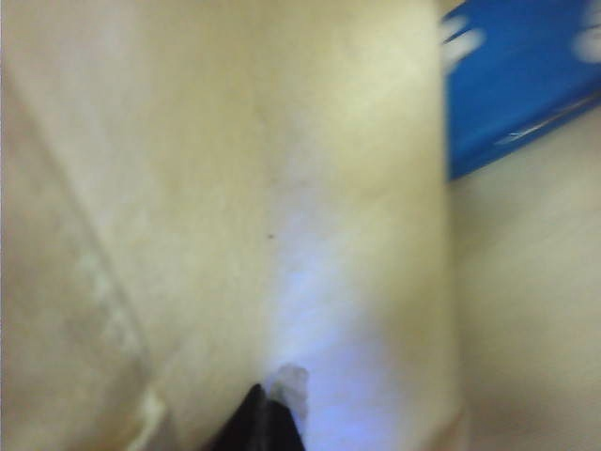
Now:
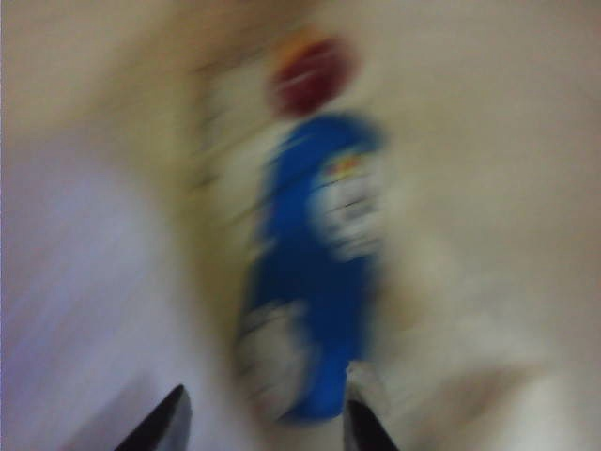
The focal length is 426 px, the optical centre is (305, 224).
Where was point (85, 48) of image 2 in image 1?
out of view
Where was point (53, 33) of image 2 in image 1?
out of view
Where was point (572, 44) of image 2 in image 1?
out of view
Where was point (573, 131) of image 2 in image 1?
out of view
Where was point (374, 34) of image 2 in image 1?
out of view
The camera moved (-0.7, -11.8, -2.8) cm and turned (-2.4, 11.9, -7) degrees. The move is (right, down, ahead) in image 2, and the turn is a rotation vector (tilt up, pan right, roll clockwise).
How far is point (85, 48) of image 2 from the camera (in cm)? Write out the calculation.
Same point in image 1: out of view, so can't triangulate
Estimated depth ≈ 33.3 cm
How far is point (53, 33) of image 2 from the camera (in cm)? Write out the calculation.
Same point in image 1: out of view, so can't triangulate
Estimated depth ≈ 34.7 cm
